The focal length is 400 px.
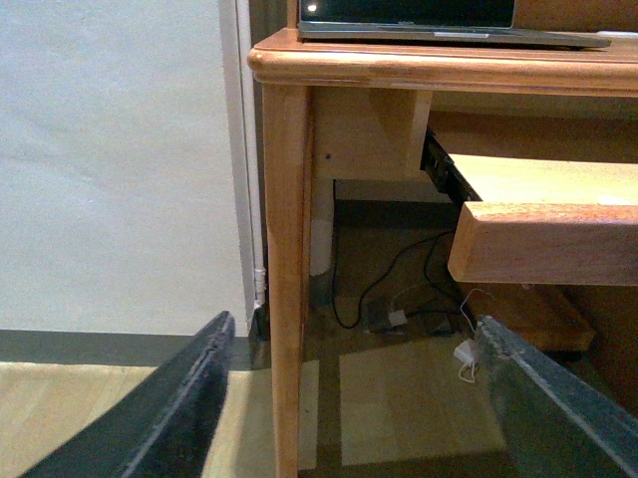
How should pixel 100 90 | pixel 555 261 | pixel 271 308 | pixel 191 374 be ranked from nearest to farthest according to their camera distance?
pixel 191 374 → pixel 555 261 → pixel 271 308 → pixel 100 90

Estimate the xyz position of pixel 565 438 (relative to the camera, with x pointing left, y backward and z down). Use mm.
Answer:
(-44, -71, 35)

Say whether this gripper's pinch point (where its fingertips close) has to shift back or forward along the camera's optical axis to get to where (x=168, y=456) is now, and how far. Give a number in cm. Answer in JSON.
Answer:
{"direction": "back", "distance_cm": 3.4}

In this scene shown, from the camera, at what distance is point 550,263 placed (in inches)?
9.25

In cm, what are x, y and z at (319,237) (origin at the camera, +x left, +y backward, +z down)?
(-0.2, -103.8, -1.9)

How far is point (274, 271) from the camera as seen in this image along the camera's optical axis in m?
0.447

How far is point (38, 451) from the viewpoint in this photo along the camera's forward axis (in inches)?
30.77

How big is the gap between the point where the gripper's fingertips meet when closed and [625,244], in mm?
212

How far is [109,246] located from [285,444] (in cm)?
51.1

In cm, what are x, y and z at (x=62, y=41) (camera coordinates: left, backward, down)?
(38.8, -59.7, -30.8)

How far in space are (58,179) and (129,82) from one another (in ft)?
0.771

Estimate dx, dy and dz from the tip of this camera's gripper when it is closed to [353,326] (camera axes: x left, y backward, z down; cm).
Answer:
(-8.7, -99.5, 20.3)

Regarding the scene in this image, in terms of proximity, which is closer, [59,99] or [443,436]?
[59,99]

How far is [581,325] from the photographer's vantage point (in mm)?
990

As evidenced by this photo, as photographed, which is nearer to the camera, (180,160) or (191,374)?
(191,374)

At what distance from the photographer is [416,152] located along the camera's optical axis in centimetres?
36.4

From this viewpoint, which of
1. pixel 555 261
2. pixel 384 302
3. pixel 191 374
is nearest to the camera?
pixel 191 374

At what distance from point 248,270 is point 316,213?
23.9 cm

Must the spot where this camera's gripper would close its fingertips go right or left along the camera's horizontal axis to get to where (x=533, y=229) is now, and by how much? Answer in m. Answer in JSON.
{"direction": "right", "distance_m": 0.113}

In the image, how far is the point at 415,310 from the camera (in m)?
1.161

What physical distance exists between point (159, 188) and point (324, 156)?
1.265 ft

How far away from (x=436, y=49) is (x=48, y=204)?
730 millimetres

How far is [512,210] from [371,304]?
96.8 centimetres

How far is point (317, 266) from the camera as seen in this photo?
108.7 cm

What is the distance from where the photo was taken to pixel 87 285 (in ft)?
2.767

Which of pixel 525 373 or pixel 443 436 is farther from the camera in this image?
pixel 443 436

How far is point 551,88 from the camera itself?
12.64 inches
